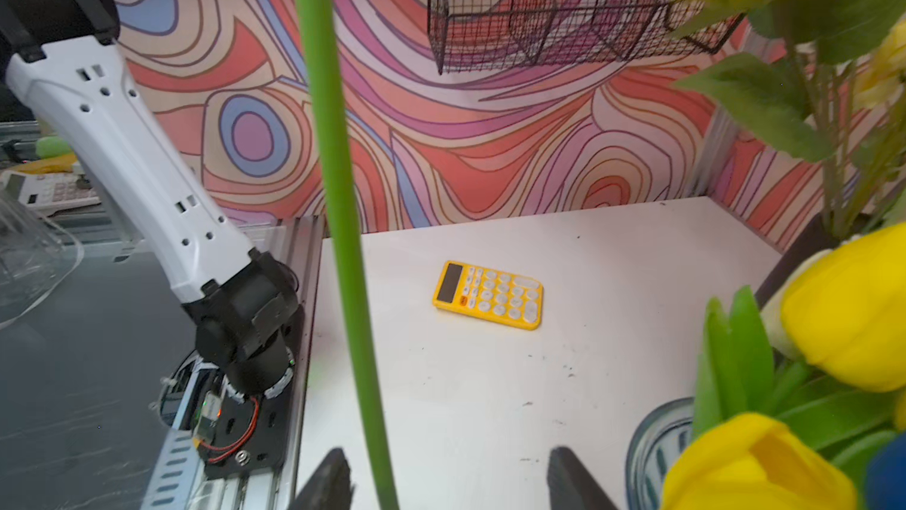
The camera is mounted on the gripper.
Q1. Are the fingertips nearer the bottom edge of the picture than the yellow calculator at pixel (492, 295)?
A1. Yes.

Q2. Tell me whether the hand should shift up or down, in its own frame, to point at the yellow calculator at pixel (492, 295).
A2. Down.

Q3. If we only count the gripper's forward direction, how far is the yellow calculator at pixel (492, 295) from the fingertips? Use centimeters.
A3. Around 39.0 cm.

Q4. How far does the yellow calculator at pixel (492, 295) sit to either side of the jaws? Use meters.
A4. 0.057 m right.

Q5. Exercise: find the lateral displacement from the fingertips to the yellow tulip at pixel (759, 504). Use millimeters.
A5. 63 mm right.

